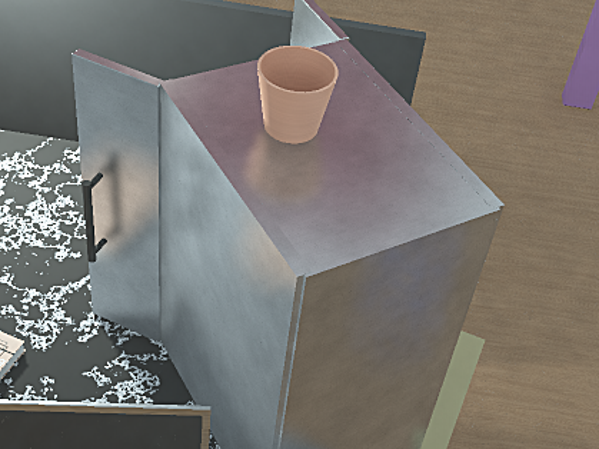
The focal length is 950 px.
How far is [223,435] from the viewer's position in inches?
48.66

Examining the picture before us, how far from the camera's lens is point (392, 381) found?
111.0cm

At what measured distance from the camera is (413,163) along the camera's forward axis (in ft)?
3.310

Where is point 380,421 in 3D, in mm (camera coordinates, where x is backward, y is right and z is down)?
(-1167, 100, 241)

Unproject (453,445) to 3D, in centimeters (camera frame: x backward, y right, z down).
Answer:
(-210.4, 34.2, 48.9)

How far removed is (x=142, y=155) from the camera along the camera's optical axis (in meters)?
1.141

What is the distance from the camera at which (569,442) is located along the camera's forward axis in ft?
7.019

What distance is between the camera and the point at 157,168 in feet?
3.750

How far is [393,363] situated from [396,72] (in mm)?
714

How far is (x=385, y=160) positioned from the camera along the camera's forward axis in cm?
100.8

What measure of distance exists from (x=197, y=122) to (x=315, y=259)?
22.6 centimetres

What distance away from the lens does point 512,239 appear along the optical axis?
2.592 metres
